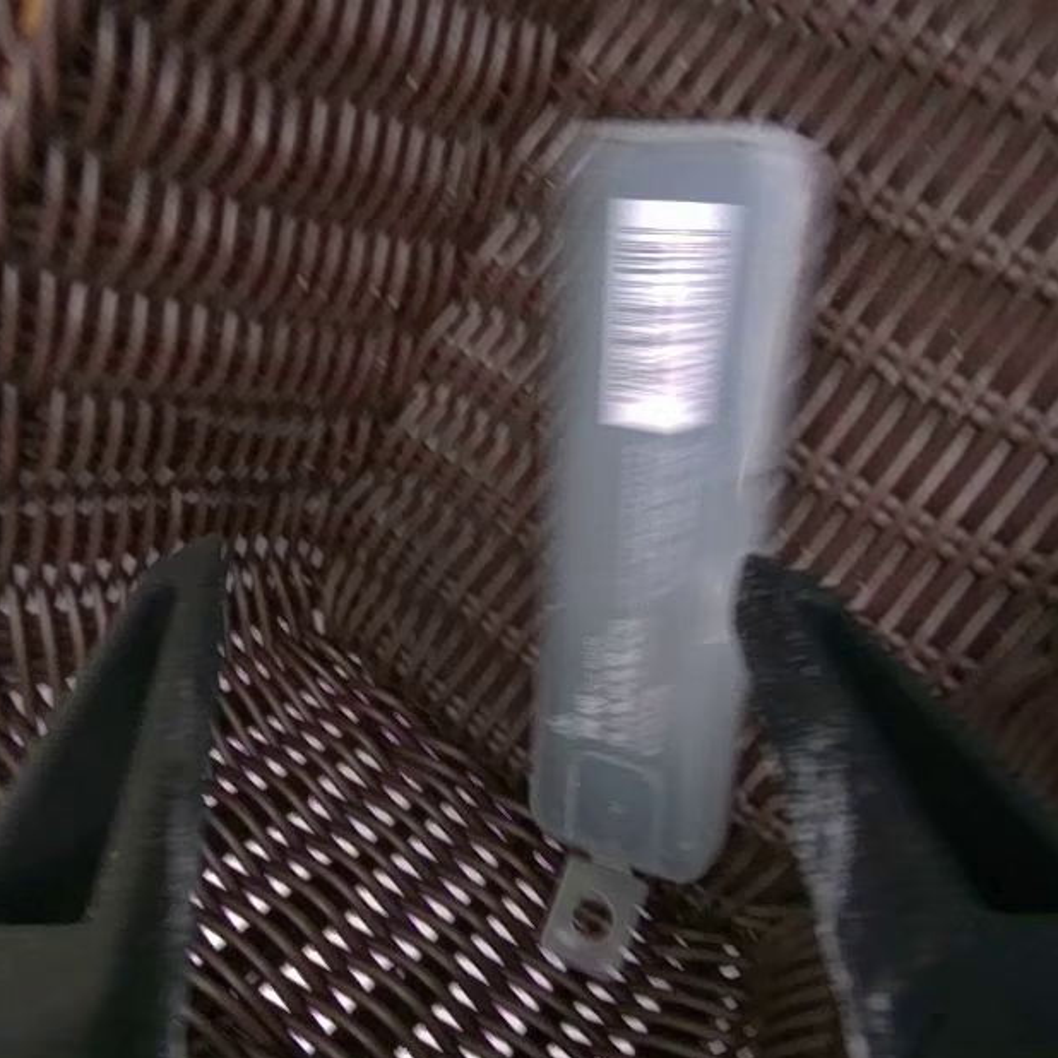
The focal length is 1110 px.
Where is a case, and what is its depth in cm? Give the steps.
Position in the image: (666, 499)
Edge pixels: (609, 973), (701, 126)
Size in pixels = √((701 - 609)² + (973 - 126)²) = 852 px
Real size ≈ 14.8 cm
Distance = focal length × real size / size in pixels = 1110 × 14.8 / 852 = 19.3 cm
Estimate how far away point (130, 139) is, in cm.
16.3
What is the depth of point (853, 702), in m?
0.109
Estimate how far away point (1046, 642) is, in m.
0.173
